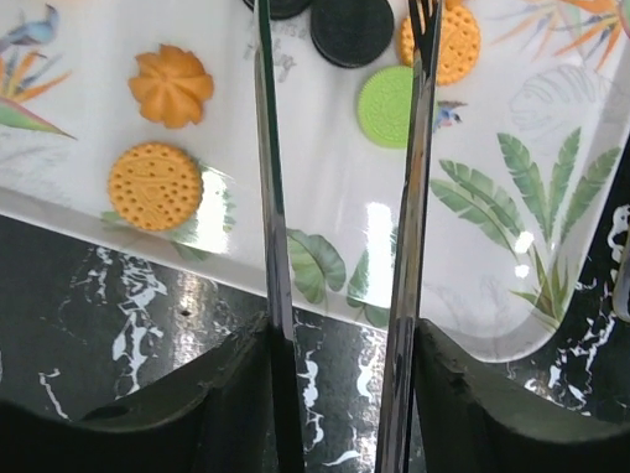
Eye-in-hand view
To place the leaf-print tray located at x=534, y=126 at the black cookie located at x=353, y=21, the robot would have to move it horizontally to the left in the image.
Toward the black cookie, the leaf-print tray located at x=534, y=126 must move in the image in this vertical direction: up.
